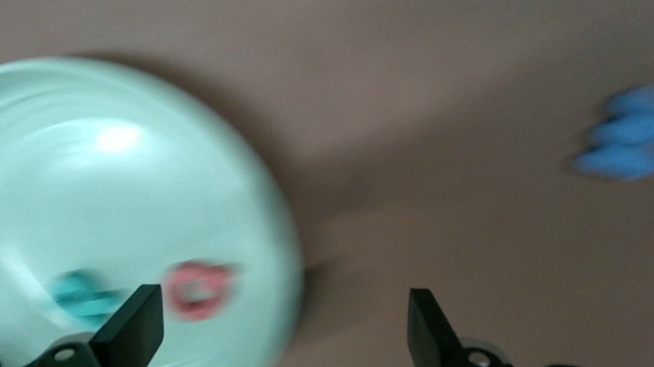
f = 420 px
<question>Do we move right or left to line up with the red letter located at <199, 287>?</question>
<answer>Left</answer>
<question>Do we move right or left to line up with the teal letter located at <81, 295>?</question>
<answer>Left</answer>
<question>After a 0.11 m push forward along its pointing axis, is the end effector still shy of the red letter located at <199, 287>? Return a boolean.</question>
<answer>False</answer>
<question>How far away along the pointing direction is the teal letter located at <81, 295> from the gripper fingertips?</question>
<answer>About 5.6 cm</answer>
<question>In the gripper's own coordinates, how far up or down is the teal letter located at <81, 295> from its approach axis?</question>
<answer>Down 2.0 cm</answer>
